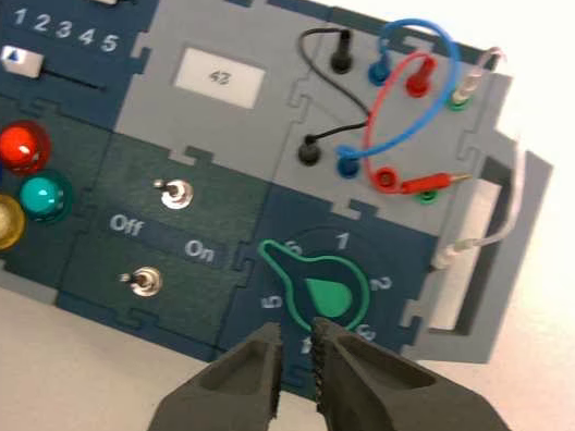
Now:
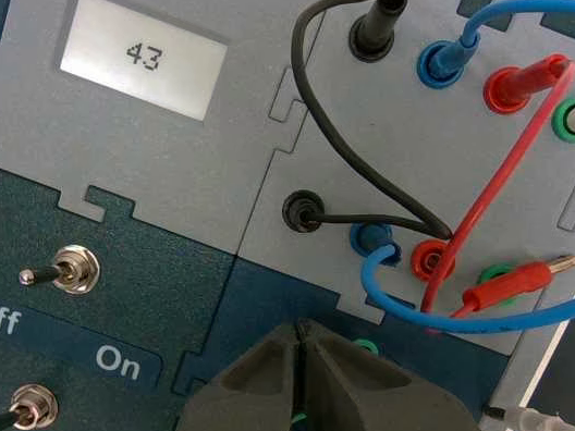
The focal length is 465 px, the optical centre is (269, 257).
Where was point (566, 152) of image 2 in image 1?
[455, 116]
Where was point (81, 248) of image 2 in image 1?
[181, 181]
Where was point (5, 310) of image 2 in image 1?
[134, 221]
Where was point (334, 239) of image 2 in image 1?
[328, 169]
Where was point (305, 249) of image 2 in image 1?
[311, 176]
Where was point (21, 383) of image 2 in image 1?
[140, 266]
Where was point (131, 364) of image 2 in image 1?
[208, 251]
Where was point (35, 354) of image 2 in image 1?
[150, 248]
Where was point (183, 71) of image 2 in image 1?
[241, 84]
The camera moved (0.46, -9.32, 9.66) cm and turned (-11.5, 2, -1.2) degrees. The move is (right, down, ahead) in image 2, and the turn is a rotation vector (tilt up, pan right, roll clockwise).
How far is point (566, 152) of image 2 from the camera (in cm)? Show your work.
Match in image 1: (455, 116)
Lens distortion: small
Corrected for the turn = (455, 116) rotated by (11.5, -2, 1.2) degrees = (455, 13)
Disparity in y = 13 - 152 = -139 px
Pixels from centre = 13 - 257 = -244 px
Depth = (focal length * move down - pixels from centre * move ahead) / disparity = (465 * (-9.32) - (-244) * 9.66) / (-139) = (-4333.8 - (-2357.04)) / (-139) = -1976.76 / (-139) = 14.2 cm
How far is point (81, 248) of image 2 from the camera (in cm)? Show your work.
Match in image 1: (181, 181)
Lens distortion: small
Corrected for the turn = (181, 181) rotated by (11.5, -2, 1.2) degrees = (161, 77)
Disparity in y = 77 - 248 = -171 px
Pixels from centre = 77 - 257 = -180 px
Depth = (focal length * move down - pixels from centre * move ahead) / disparity = (465 * (-9.32) - (-180) * 9.66) / (-171) = (-4333.8 - (-1738.8)) / (-171) = -2595 / (-171) = 15.2 cm
